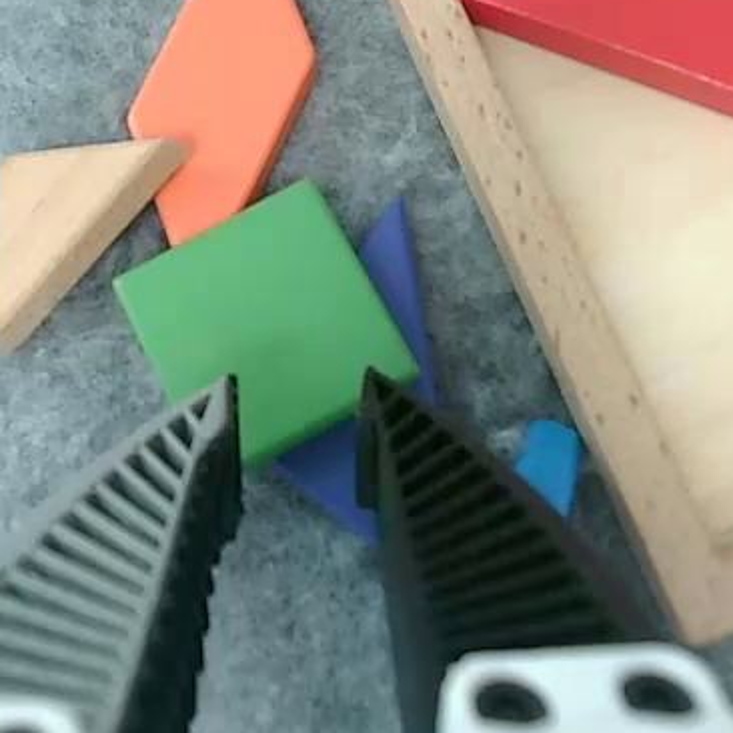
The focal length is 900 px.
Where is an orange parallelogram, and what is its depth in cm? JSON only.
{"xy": [227, 69], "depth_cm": 15.7}
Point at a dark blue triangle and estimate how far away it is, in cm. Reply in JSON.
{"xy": [391, 283], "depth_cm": 14.7}
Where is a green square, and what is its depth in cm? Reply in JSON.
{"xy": [261, 313], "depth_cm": 13.7}
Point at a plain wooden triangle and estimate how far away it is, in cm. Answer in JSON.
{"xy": [57, 225], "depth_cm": 15.3}
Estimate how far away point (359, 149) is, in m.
0.161
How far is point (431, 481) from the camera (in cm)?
11.4
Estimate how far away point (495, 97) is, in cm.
15.3
